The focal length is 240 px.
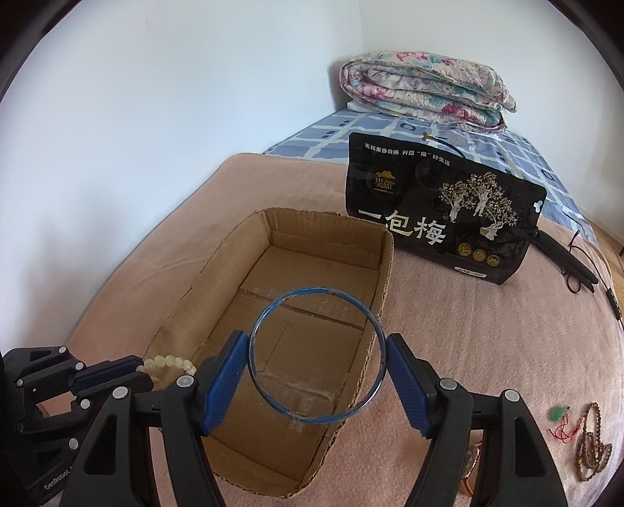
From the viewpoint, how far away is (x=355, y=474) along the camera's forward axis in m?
0.145

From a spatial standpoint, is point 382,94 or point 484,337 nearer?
point 484,337

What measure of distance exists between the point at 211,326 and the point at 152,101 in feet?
1.418

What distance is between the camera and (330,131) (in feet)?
2.338

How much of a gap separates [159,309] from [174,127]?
1.201 ft

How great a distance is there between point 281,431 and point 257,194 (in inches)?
15.34

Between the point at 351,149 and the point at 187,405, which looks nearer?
the point at 187,405

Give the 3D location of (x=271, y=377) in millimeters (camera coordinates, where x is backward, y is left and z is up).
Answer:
(-209, 40, -101)

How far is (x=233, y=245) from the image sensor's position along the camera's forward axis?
26.5cm

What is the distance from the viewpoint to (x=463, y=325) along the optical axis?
223 millimetres

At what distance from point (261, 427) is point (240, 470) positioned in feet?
0.159

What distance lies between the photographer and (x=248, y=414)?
0.606ft

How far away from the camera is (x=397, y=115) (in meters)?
0.803

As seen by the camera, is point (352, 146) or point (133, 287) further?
point (133, 287)

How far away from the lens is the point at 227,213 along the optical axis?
1.309 feet

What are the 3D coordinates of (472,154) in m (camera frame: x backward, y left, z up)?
(-0.559, -0.494, 0.360)

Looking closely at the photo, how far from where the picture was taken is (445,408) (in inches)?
2.42
